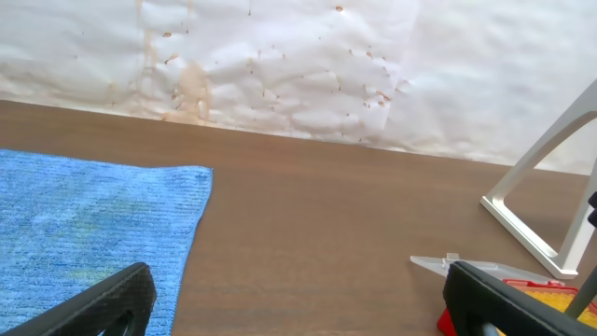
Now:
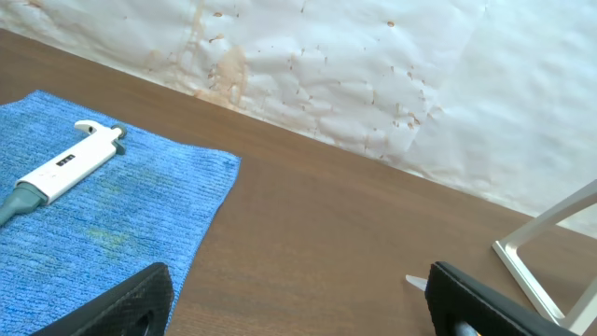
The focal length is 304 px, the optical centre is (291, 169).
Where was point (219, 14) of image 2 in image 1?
[168, 34]
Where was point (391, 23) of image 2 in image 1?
[339, 8]
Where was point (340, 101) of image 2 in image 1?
[308, 94]
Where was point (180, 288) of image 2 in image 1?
[173, 311]
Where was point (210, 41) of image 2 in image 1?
[165, 62]
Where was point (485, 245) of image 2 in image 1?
[473, 202]
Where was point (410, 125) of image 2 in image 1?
[381, 103]
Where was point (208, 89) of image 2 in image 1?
[175, 110]
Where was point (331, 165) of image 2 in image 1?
[311, 159]
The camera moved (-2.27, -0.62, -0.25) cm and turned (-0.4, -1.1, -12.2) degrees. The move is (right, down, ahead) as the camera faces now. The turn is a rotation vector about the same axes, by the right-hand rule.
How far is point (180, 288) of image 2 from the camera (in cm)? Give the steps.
In image 1: (173, 311)
Lens distortion: small
Corrected for the turn = (173, 311) rotated by (0.4, 1.1, 12.2) degrees = (153, 280)
Parallax in x = 153 - 180 = -27 px
Pixels from centre = 153 - 291 = -138 px
Depth = (focal length · move right - pixels from centre · move ahead) / parallax = (304 · (-2.27) - (-138) · (-0.25)) / (-27) = (-690.08 - 34.5) / (-27) = -724.58 / (-27) = 26.8 cm
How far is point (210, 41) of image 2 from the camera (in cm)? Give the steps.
In image 1: (165, 62)
Lens distortion: small
Corrected for the turn = (165, 62) rotated by (0.4, 1.1, 12.2) degrees = (197, 37)
Parallax in x = 197 - 210 = -13 px
Pixels from centre = 197 - 291 = -94 px
Depth = (focal length · move right - pixels from centre · move ahead) / parallax = (304 · (-2.27) - (-94) · (-0.25)) / (-13) = (-690.08 - 23.5) / (-13) = -713.58 / (-13) = 54.9 cm
